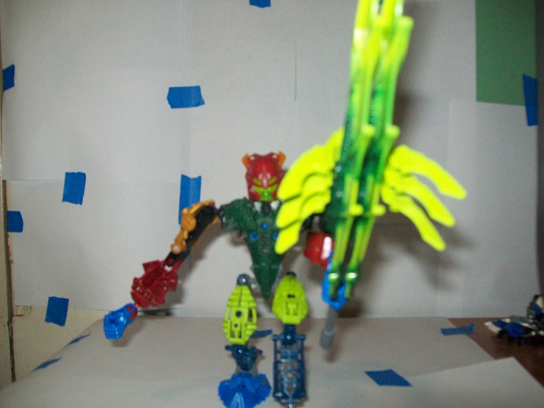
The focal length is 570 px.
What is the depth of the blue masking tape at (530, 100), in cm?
66.0
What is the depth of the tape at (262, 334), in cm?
61.0
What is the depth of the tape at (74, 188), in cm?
66.7
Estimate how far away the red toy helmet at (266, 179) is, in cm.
43.7
